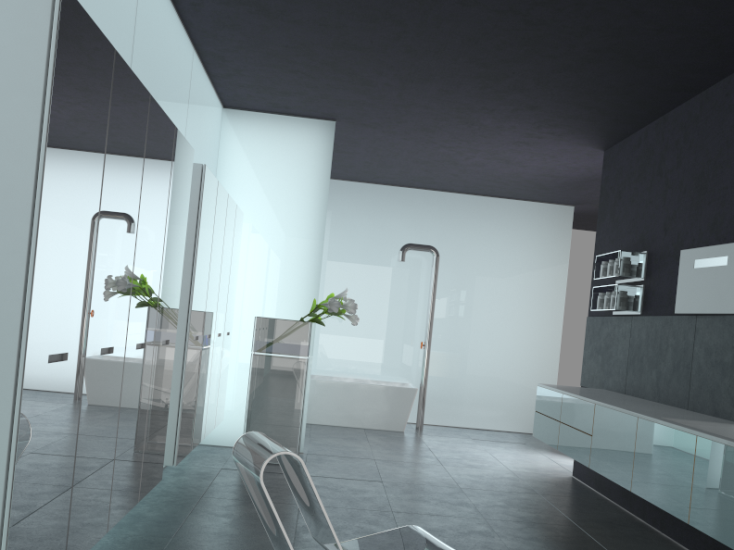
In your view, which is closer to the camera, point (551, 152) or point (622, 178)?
point (622, 178)

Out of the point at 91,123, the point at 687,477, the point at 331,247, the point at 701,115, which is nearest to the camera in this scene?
the point at 91,123

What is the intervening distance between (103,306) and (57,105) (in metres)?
1.06

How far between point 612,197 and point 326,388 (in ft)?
16.4

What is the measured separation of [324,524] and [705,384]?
360cm

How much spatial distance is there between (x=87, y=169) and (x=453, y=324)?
1031 centimetres

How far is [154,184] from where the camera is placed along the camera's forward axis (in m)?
4.47

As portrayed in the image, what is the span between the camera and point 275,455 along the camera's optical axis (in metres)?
3.95

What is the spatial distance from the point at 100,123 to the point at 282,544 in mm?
2239

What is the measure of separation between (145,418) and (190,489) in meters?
2.31

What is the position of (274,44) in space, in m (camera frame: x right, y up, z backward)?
(-0.77, 1.93, -7.06)

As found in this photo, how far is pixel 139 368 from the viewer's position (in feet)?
14.7

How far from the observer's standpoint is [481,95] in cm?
787

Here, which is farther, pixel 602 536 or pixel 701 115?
pixel 701 115

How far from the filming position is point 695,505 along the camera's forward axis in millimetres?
4689

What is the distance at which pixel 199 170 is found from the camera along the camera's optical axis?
609cm

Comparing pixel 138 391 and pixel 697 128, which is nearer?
pixel 138 391

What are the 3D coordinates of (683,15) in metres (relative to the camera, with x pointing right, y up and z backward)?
(2.11, 1.73, -5.53)

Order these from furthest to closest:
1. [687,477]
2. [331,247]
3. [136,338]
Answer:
[331,247] > [687,477] > [136,338]

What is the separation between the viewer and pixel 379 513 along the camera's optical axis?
6.60 metres

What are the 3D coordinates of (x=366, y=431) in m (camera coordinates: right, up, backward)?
(-0.01, -2.23, -11.65)

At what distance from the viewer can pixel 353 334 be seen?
13119mm

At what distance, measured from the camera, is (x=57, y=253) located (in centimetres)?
301
